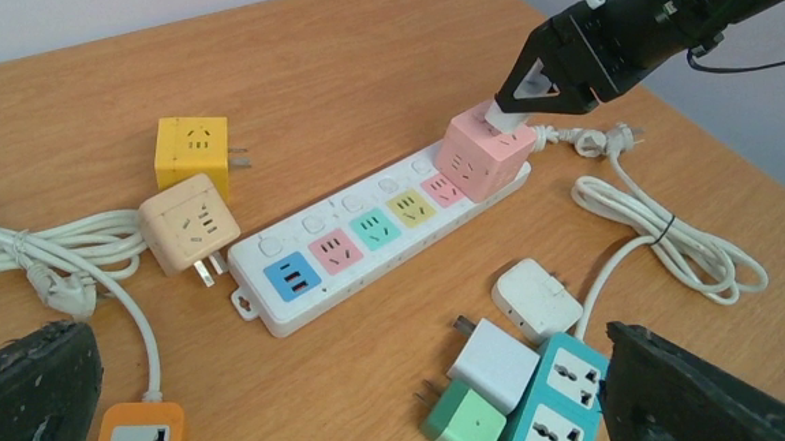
Suppose the white power strip is moved to where the pink cube near column 479, row 157 now sits. Which way does it go in the image, right or left?
Answer: right
From the camera's view, which side of the gripper, left or right, is the same side the pink cube near column 479, row 157 is on?
Answer: right
If the image were displayed upside down on a monitor, which of the white power strip or the pink cube near column 479, row 157 would a viewer see further down the screen?
Answer: the pink cube
